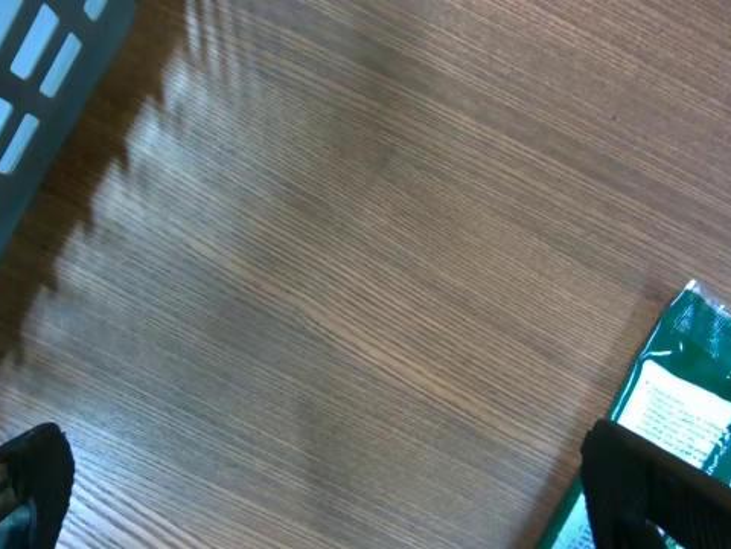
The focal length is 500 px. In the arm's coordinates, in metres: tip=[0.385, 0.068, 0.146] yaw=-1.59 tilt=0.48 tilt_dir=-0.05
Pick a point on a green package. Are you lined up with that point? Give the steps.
Green package: at (716, 398)
Going straight down, the gripper lands at: (323, 347)
Error right in the picture ≈ 0.203 m
Error up in the picture ≈ -0.023 m
Picture right, in the arm's axes = (cos(yaw), sin(yaw)) = (cos(-1.59), sin(-1.59)) = (-0.019, -1.000)
Picture up, in the arm's axes = (-sin(yaw), cos(yaw)) = (1.000, -0.019)
Move = error right * picture right + error up * picture up = 0.203 * (-0.019, -1.000) + (-0.023) * (1.000, -0.019) = (-0.027, -0.203) m
New position = tip + move = (0.385, 0.068) + (-0.027, -0.203) = (0.358, -0.135) m
Length of the move = sqrt((-0.027)^2 + (-0.203)^2) = 0.205 m
Lined up (within 0.02 m)? 0.205 >= 0.02, so no
